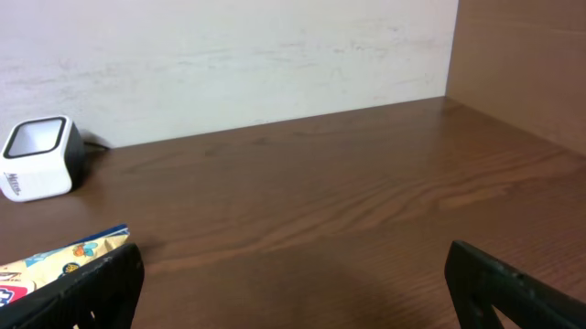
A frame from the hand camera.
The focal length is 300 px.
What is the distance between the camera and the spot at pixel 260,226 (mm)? 352 millimeters
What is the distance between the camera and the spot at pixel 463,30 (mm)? 602 millimeters
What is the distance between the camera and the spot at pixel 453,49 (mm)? 637 millimeters
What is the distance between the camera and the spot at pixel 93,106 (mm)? 522 millimeters
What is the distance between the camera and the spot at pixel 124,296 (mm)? 81 millimeters
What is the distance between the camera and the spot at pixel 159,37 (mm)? 496 millimeters
